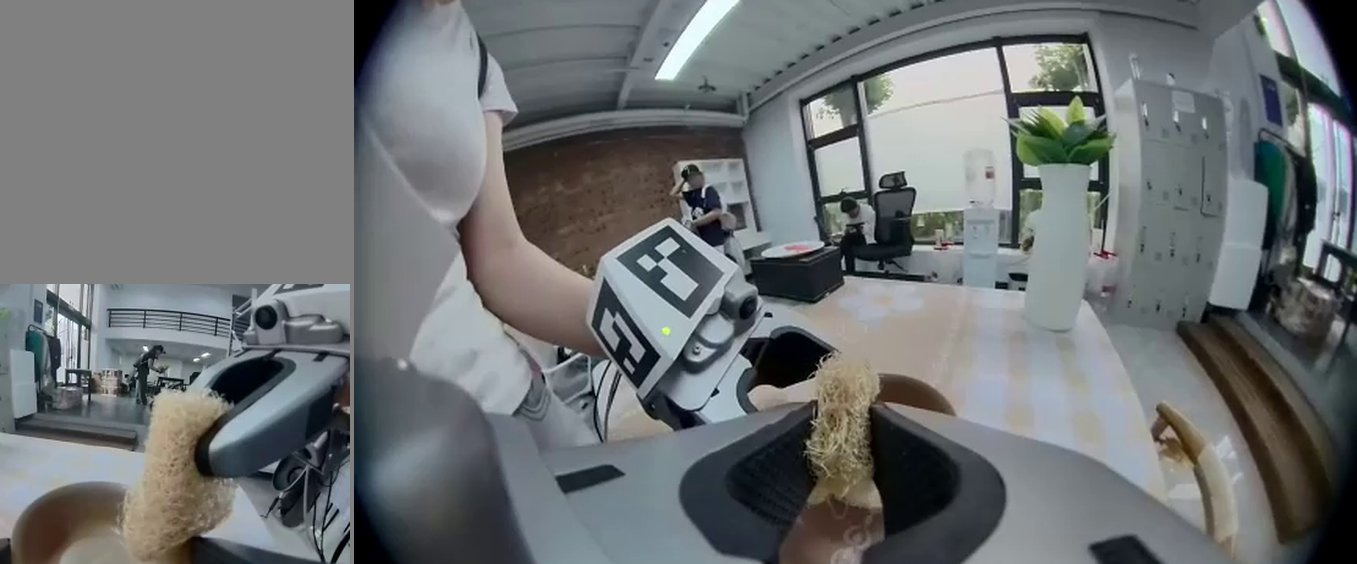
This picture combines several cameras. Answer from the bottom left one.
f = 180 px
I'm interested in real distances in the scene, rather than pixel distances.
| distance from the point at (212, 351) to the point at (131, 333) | 11 feet |
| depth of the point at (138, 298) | 22 feet |
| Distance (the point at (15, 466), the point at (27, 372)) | 10 feet |
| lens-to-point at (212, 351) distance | 25 feet |
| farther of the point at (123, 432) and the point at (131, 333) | the point at (131, 333) |
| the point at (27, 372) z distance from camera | 7 feet |
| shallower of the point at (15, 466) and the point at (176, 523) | the point at (176, 523) |
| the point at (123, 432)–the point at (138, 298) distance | 21 feet |
